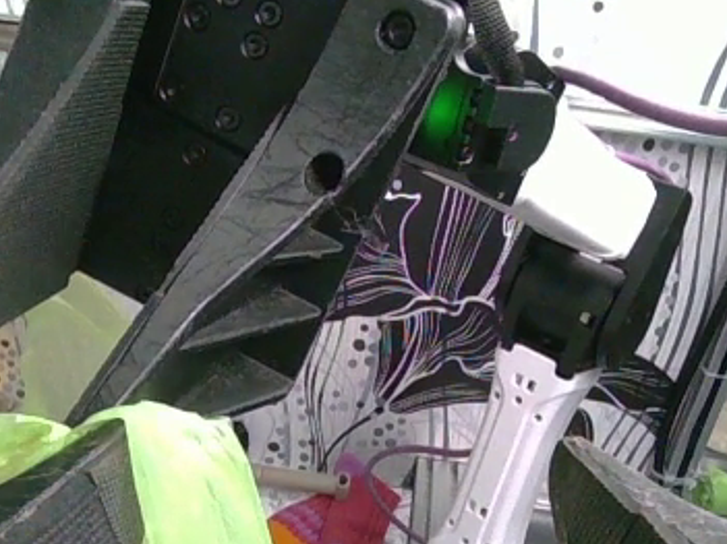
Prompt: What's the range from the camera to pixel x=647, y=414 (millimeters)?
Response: It's about 925 millimeters away.

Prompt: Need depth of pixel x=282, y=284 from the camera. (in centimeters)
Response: 19.0 centimeters.

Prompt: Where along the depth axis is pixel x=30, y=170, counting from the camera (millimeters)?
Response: Estimated at 153 millimeters.

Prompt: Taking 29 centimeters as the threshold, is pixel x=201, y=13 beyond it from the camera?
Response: No

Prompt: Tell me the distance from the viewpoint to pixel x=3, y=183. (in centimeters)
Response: Depth: 14.8 centimeters.

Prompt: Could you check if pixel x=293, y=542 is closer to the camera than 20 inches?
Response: No

